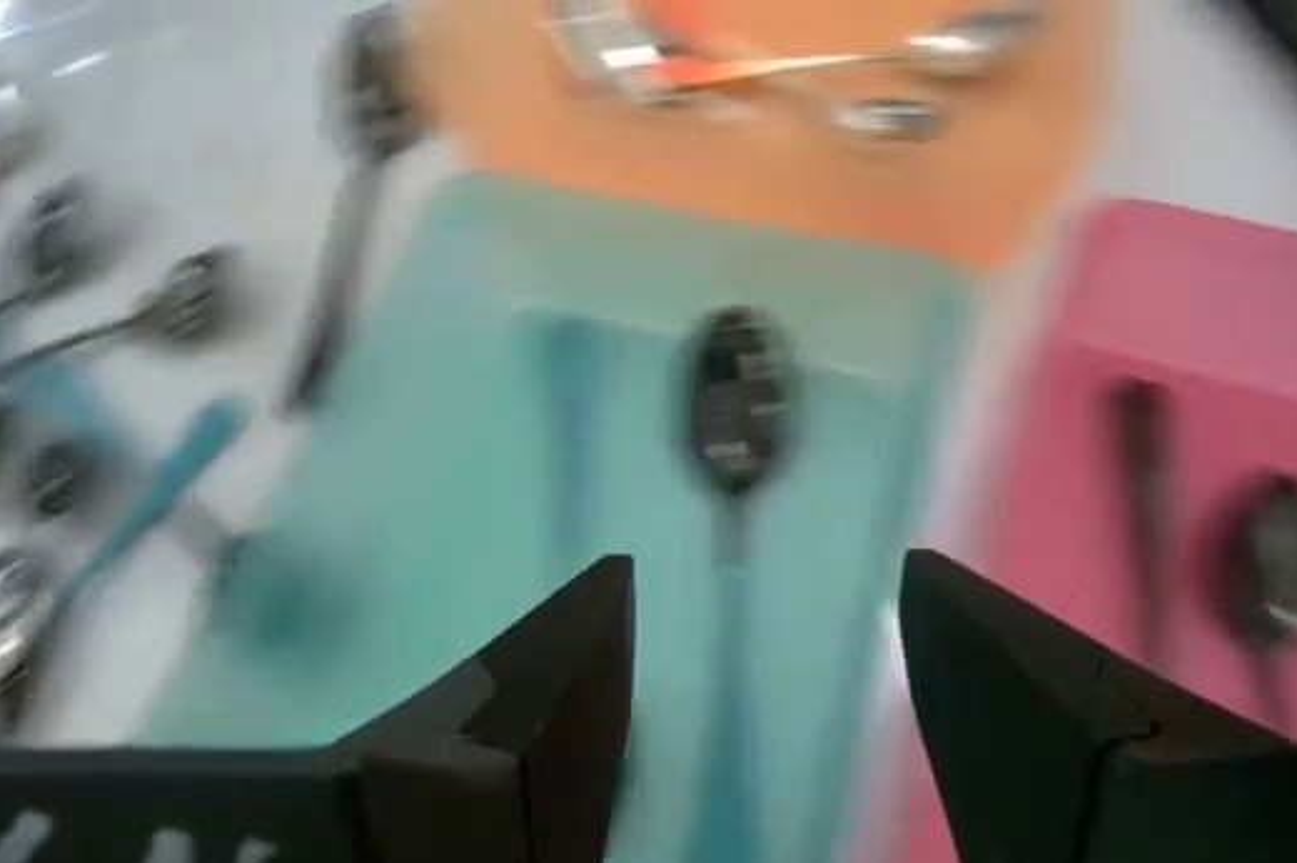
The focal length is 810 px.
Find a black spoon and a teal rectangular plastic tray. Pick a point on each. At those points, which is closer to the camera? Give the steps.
Black spoon: pixel (1278, 547), depth ≈ 25.4 cm
Teal rectangular plastic tray: pixel (490, 470), depth ≈ 31.0 cm
Depths: 25.4 < 31.0
Closer: black spoon
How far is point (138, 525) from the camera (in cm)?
31.6
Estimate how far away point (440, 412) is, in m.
0.32
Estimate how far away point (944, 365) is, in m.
0.30
